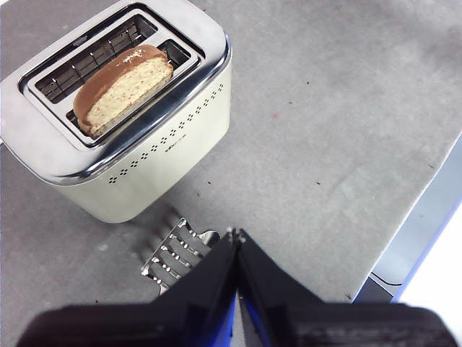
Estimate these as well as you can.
<question>What would you say the width of the bread is?</question>
<answer>Just about 4.8 cm.</answer>
<question>Quick question, how long is the bread?</question>
<answer>That's around 10.2 cm.</answer>
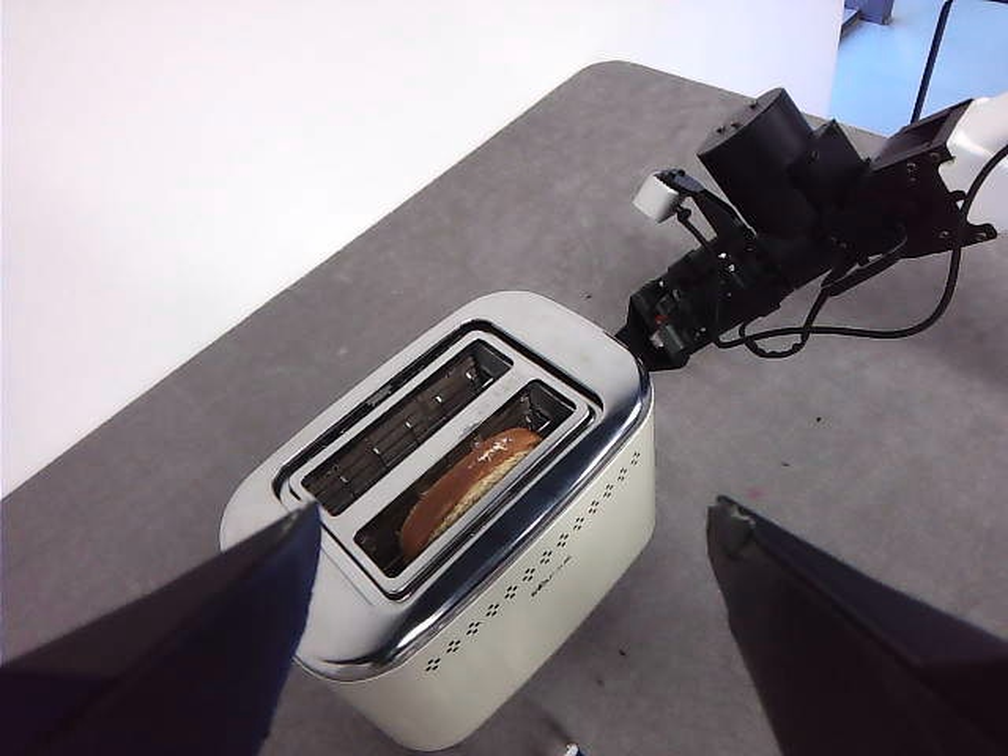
<question>What would you say the width of the toaster is?</question>
<answer>Just about 24.4 cm.</answer>
